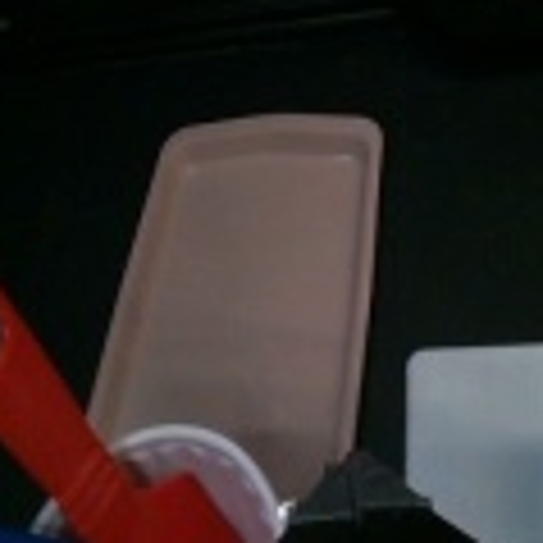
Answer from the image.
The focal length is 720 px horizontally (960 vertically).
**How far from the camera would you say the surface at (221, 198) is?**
47.4 centimetres.

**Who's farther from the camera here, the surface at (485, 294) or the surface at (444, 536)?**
The surface at (485, 294).

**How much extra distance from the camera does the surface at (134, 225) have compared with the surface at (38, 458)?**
24.7 centimetres.

